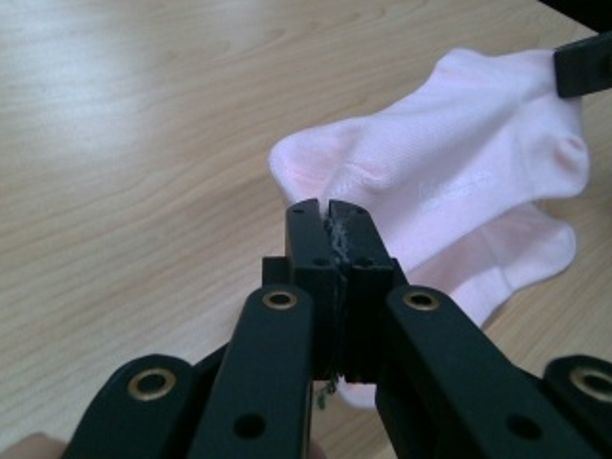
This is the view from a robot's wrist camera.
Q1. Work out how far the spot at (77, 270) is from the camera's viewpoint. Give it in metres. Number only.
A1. 0.161

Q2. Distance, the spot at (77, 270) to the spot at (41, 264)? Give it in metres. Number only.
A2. 0.014

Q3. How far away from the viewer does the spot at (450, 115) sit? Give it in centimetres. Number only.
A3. 15.2

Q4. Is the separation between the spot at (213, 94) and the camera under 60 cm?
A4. yes

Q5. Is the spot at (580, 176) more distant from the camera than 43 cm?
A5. no

